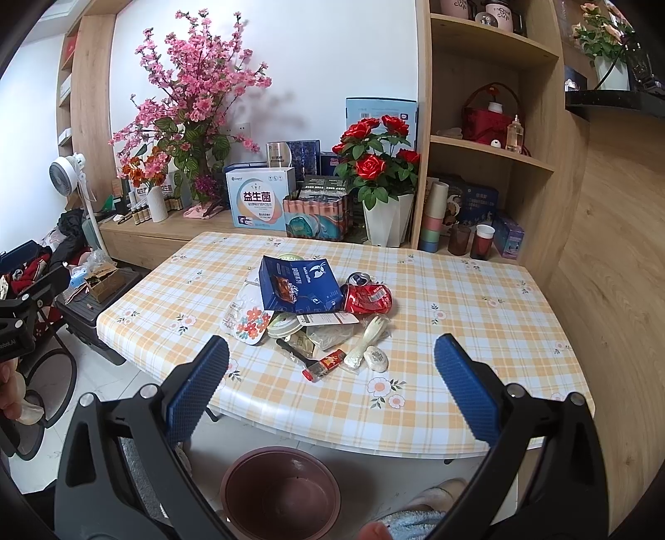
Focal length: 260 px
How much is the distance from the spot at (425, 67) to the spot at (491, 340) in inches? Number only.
26.7
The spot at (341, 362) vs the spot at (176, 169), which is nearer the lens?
spot at (341, 362)
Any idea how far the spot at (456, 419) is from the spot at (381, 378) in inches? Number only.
5.8
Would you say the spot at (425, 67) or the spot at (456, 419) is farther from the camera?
spot at (425, 67)
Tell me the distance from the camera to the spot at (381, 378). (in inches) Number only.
15.6
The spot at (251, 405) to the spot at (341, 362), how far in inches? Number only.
6.8
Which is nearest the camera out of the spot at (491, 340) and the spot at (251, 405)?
spot at (251, 405)
